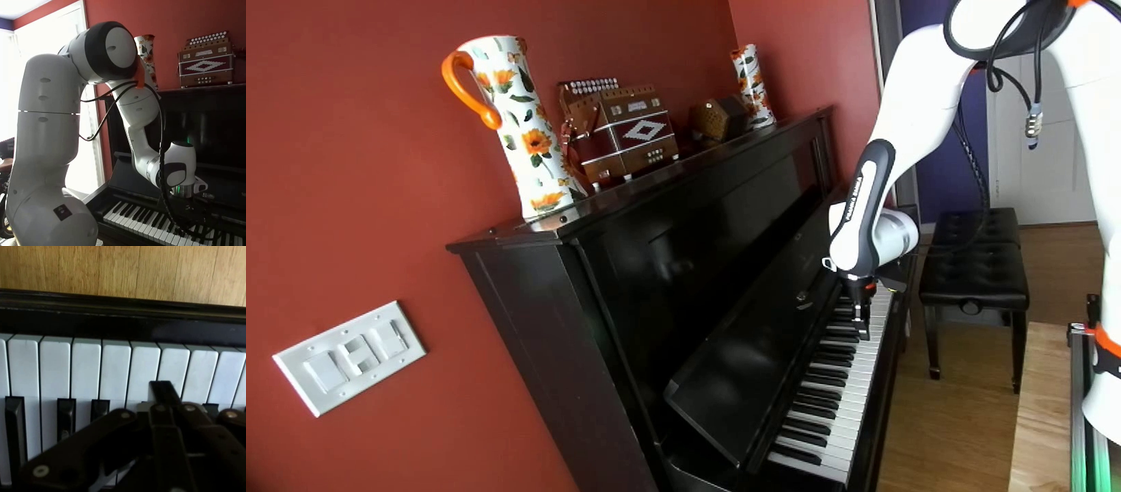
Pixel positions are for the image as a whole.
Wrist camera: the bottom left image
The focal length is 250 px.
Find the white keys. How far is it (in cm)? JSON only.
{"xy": [113, 372], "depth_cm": 20.2}
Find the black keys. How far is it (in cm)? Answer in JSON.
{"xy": [66, 417], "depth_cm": 20.5}
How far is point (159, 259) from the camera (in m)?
0.865
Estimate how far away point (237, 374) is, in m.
0.210
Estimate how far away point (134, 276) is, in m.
0.880
